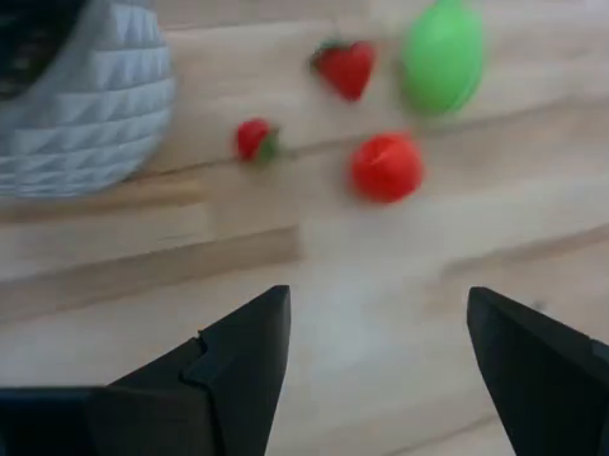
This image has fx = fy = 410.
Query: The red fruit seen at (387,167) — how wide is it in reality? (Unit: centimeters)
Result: roughly 4.5 centimeters
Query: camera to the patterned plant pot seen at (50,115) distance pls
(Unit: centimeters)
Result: roughly 13.3 centimeters
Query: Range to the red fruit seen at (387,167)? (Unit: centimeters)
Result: roughly 23.7 centimeters
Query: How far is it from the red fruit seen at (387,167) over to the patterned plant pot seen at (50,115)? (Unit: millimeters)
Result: roughly 160 millimeters
